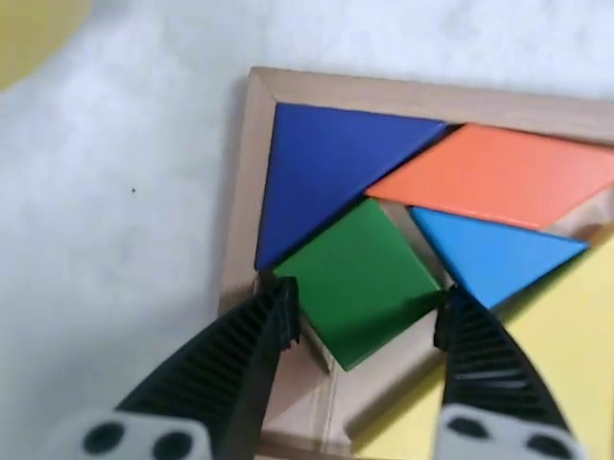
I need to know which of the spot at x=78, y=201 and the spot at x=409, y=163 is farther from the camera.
spot at x=78, y=201
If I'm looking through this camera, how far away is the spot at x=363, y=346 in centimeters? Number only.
12.8
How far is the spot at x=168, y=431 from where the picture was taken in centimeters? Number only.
7.6
